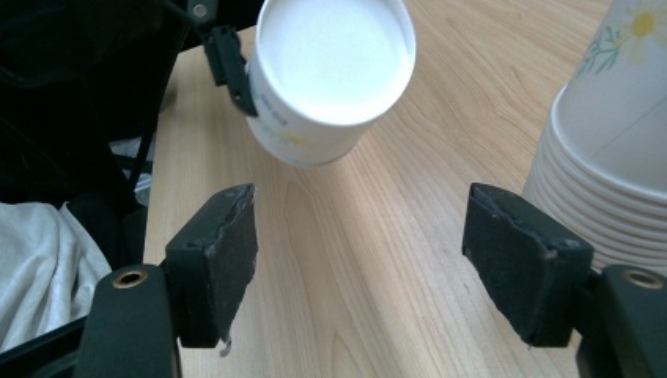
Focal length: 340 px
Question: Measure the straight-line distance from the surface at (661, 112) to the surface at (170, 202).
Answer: roughly 0.308 m

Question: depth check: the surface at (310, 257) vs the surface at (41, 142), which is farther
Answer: the surface at (41, 142)

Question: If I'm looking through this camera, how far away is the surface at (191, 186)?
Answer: roughly 0.302 m

